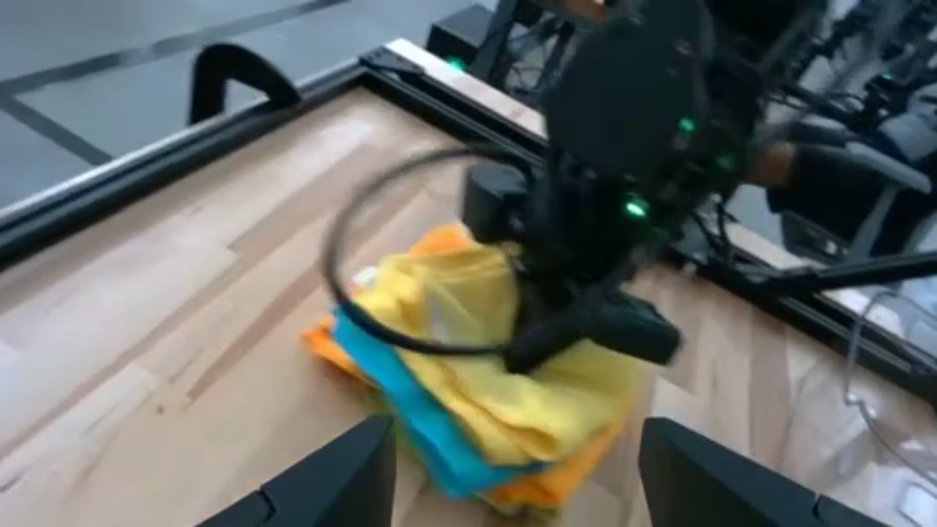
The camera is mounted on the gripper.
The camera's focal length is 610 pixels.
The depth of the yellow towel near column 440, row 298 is 13.2 in.
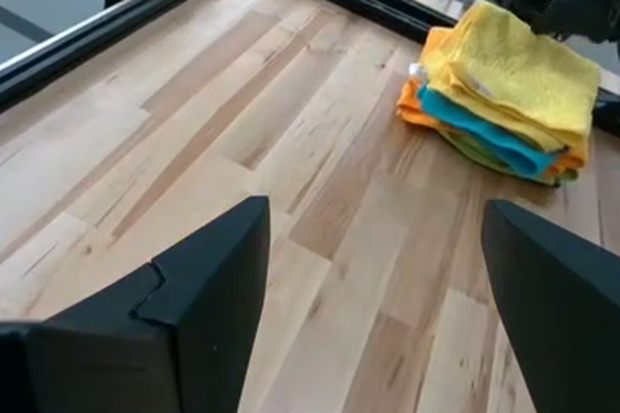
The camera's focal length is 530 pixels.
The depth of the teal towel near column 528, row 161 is 19.9 in.
